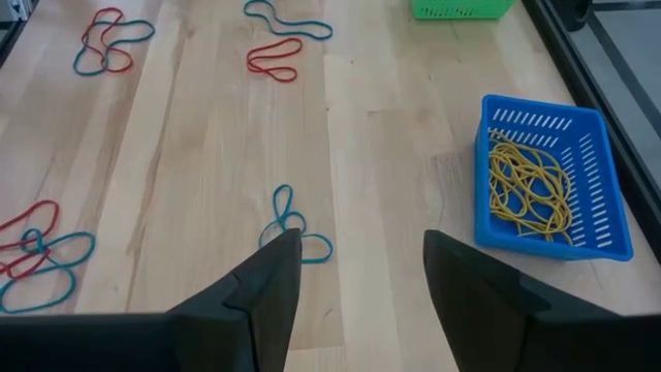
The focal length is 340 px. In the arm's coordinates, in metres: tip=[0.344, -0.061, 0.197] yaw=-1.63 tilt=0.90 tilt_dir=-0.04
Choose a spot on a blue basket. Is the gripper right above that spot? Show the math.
Blue basket: pixel (561, 129)
Going straight down, the gripper lands at: (348, 333)
Offset right in the image ≈ 0.222 m
Offset up in the image ≈ 0.188 m
Image right, in the arm's axes = (cos(yaw), sin(yaw)) = (cos(-1.63), sin(-1.63)) = (-0.059, -0.998)
Image up, in the arm's axes = (-sin(yaw), cos(yaw)) = (0.998, -0.059)
Move = offset right · image right + offset up · image up = 0.222 · (-0.059, -0.998) + 0.188 · (0.998, -0.059) = (0.175, -0.233) m
Goal = tip + move = (0.344, -0.061) + (0.175, -0.233) = (0.519, -0.294) m
Distance to move = √(0.175² + (-0.233)²) = 0.291 m
Lined up (within 0.02 m)? 0.291 ≥ 0.02, so no
